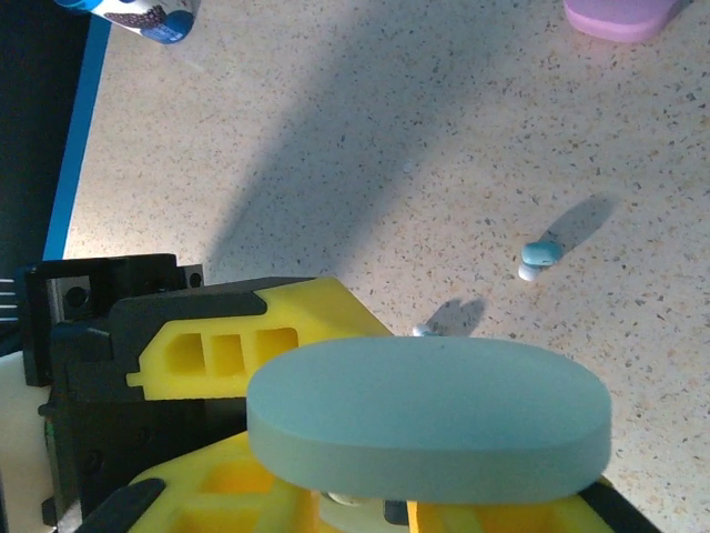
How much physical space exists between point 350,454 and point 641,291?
0.24 metres

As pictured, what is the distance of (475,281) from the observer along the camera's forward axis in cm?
28.4

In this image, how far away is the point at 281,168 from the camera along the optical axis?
0.38 meters

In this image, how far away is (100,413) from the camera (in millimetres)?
117

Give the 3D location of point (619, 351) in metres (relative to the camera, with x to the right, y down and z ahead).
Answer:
(0.147, 0.045, 0.240)

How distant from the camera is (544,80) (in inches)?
10.65

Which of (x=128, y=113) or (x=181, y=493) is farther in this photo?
(x=128, y=113)

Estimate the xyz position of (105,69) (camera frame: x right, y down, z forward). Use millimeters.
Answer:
(-314, -253, 539)

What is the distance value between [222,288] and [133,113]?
486 mm

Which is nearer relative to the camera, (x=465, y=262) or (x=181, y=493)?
(x=181, y=493)

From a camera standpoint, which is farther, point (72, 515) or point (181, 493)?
point (72, 515)

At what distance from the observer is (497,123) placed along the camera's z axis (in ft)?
0.93

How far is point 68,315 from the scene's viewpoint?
120 mm

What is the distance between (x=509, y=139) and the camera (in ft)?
0.92

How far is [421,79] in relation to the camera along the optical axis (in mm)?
315

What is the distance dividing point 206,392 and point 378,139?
0.27m

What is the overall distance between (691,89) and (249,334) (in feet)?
0.88

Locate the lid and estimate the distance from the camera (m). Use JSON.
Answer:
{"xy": [427, 416], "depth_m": 0.060}
